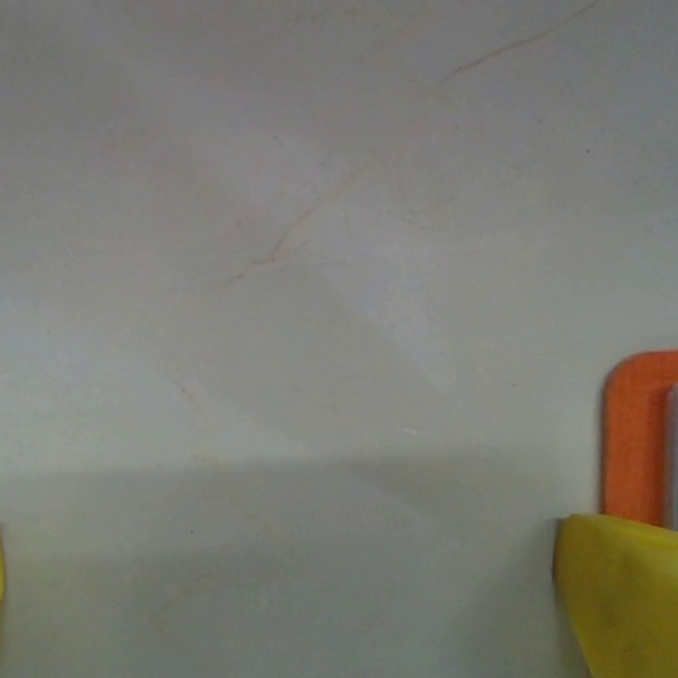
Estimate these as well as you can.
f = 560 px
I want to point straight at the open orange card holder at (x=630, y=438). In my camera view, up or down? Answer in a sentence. Go up.
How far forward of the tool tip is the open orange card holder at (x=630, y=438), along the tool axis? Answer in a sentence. It's 0.006 metres.
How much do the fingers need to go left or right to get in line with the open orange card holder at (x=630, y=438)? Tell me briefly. 0.058 metres to the right.
